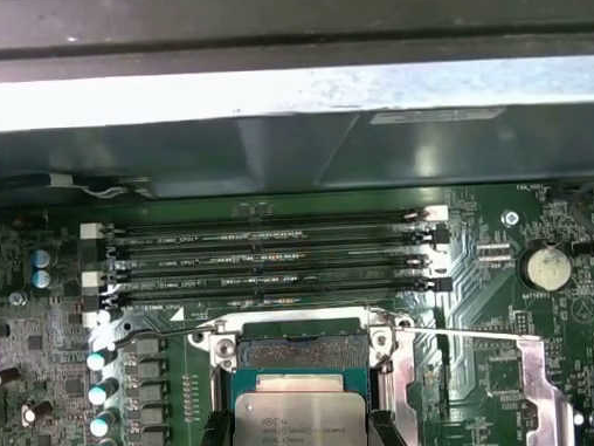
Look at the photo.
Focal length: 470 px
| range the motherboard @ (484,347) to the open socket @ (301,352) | 8.6cm |
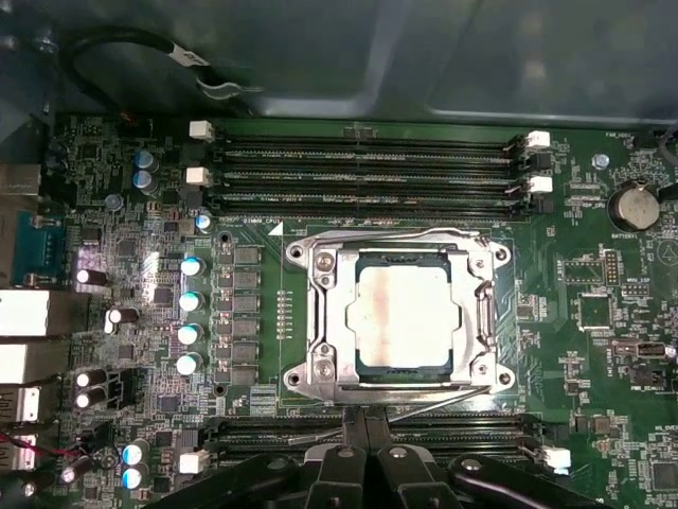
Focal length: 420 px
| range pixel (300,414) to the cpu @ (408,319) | 6.3cm |
